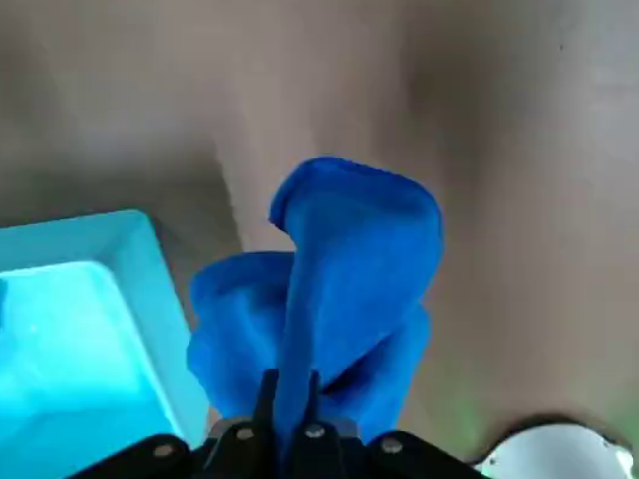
Q1. Is the surface at (14,408) more in the foreground than the surface at (320,196)?
A1. No

Q2. whether the surface at (327,90) is farther from the viewer than the surface at (621,424)
A2. No

Q3. In this picture, how far from the camera is the surface at (22,102)? Answer in a sentence.
A3. Measured from the camera, the surface at (22,102) is 0.345 meters away.

Q4. how far away is the surface at (320,196) from the surface at (621,424)
Answer in a sentence.
A4. The 3D distance between the surface at (621,424) and the surface at (320,196) comes to 0.530 meters.

Q5. Given the surface at (273,143) and the surface at (636,331), return the one farther from the camera. Answer in a sentence.
A5. From the camera's viewpoint, the farther of the surface at (273,143) and the surface at (636,331) is the surface at (636,331).

Q6. If I drew a straight line from the surface at (327,90) to the surface at (273,143), how long would it be? Answer in a sentence.
A6. The distance of the surface at (327,90) from the surface at (273,143) is about 0.058 meters.

Q7. Give an estimate of the distance between the surface at (14,408) and the surface at (22,102). Answer in a sentence.
A7. distance from the surface at (14,408) to the surface at (22,102) is roughly 0.343 meters

